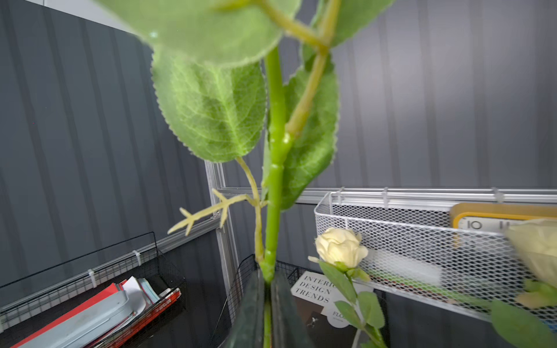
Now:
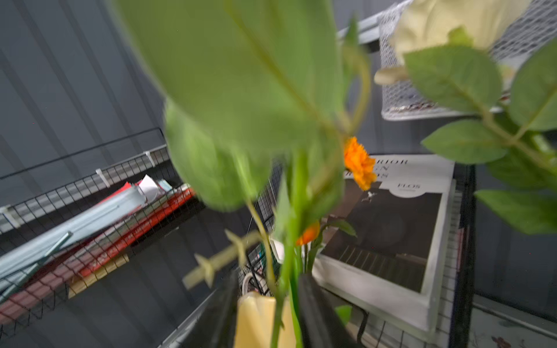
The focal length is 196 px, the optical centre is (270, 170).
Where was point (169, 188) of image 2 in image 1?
[151, 293]
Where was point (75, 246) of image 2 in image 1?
out of view
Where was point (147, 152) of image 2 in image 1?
[137, 253]
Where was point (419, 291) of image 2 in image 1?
out of view
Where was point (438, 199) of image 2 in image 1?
[355, 333]
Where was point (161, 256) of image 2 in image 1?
out of view
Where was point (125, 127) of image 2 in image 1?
[124, 230]
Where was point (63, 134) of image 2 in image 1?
[71, 239]
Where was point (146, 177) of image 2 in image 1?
[131, 278]
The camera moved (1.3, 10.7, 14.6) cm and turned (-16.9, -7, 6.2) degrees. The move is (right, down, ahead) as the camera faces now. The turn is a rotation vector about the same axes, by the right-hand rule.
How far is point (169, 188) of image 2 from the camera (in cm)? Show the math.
Match in image 1: (151, 293)
Lens distortion: small, but non-square pixels can throw off triangulation
Depth by eye ≈ 38.9 cm
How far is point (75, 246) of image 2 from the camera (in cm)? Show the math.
Match in image 1: out of view, so can't triangulate
Depth by eye ≈ 25.8 cm
